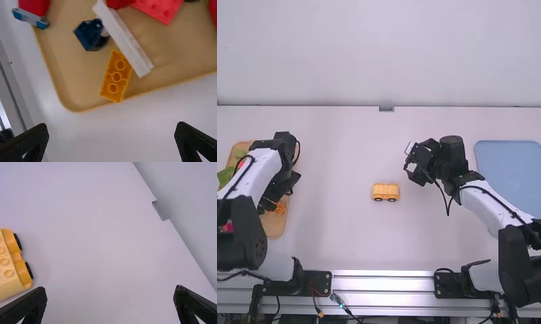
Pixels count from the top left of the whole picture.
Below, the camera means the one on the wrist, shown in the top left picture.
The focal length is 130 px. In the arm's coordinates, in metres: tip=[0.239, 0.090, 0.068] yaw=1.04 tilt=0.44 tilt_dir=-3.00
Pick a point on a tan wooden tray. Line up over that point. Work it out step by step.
Tan wooden tray: at (64, 97)
Where the gripper would land: (130, 99)
Gap right in the image ≈ -0.111 m
Gap up in the image ≈ -0.007 m
Image right, in the arm's axes = (cos(yaw), sin(yaw)) = (cos(1.04), sin(1.04)) = (0.506, 0.862)
Image up, in the arm's axes = (-sin(yaw), cos(yaw)) = (-0.862, 0.506)
Move = gap right * image right + gap up * image up = -0.111 * (0.506, 0.862) + (-0.007) * (-0.862, 0.506) = (-0.050, -0.099) m
Target = tip + move = (0.239, 0.090) + (-0.050, -0.099) = (0.189, -0.009) m
Distance to move = sqrt((-0.050)^2 + (-0.099)^2) = 0.111 m
Lined up before moving (within 0.02 m)? 0.111 >= 0.02, so no
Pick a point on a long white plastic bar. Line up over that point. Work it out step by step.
Long white plastic bar: at (125, 41)
Where the gripper would land: (130, 99)
Gap right in the image ≈ -0.002 m
Gap up in the image ≈ 0.073 m
Image right, in the arm's axes = (cos(yaw), sin(yaw)) = (cos(1.04), sin(1.04)) = (0.506, 0.862)
Image up, in the arm's axes = (-sin(yaw), cos(yaw)) = (-0.862, 0.506)
Move = gap right * image right + gap up * image up = -0.002 * (0.506, 0.862) + 0.073 * (-0.862, 0.506) = (-0.064, 0.035) m
Target = tip + move = (0.239, 0.090) + (-0.064, 0.035) = (0.175, 0.125) m
Distance to move = sqrt((-0.064)^2 + 0.035^2) = 0.073 m
Lined up before moving (within 0.02 m)? 0.073 >= 0.02, so no
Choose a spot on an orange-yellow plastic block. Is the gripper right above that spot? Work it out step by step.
Orange-yellow plastic block: at (116, 75)
Where the gripper would land: (130, 99)
Gap right in the image ≈ -0.017 m
Gap up in the image ≈ 0.033 m
Image right, in the arm's axes = (cos(yaw), sin(yaw)) = (cos(1.04), sin(1.04)) = (0.506, 0.862)
Image up, in the arm's axes = (-sin(yaw), cos(yaw)) = (-0.862, 0.506)
Move = gap right * image right + gap up * image up = -0.017 * (0.506, 0.862) + 0.033 * (-0.862, 0.506) = (-0.037, 0.002) m
Target = tip + move = (0.239, 0.090) + (-0.037, 0.002) = (0.202, 0.092) m
Distance to move = sqrt((-0.037)^2 + 0.002^2) = 0.037 m
Lined up (within 0.02 m)? 0.037 >= 0.02, so no
